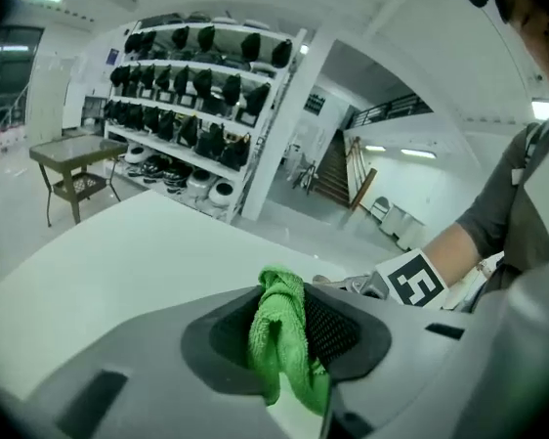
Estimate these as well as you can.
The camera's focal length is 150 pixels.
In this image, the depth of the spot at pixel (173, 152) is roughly 119.3 cm.
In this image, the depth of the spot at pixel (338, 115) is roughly 290.8 cm.
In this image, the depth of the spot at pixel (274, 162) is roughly 167.5 cm.
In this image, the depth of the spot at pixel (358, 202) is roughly 370.4 cm.
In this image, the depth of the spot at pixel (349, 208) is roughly 384.7 cm.
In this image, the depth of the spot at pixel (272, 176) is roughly 176.3 cm.
